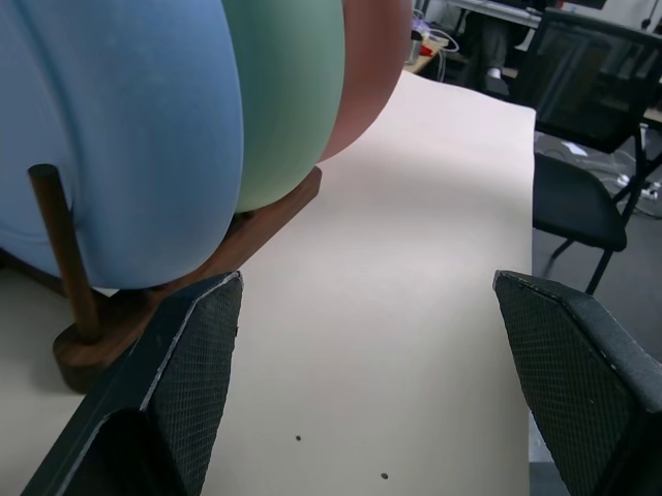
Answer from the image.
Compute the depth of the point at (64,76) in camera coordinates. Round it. Depth: 10cm.
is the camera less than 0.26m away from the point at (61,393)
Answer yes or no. yes
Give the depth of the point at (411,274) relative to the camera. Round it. About 28cm from the camera.
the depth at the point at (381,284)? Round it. Its depth is about 27cm.
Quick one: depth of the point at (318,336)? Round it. About 22cm from the camera.
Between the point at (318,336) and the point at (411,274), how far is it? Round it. 9cm or so.
